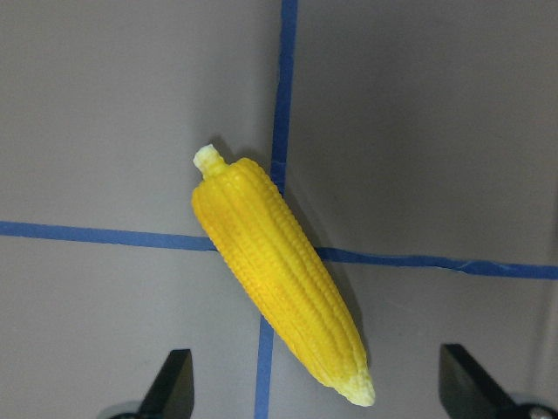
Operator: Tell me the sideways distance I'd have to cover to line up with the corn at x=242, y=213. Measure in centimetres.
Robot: Left by 3.4 centimetres.
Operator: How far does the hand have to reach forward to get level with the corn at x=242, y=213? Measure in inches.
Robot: 2.8 inches.
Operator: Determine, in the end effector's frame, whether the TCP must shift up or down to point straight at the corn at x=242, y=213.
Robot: Up.
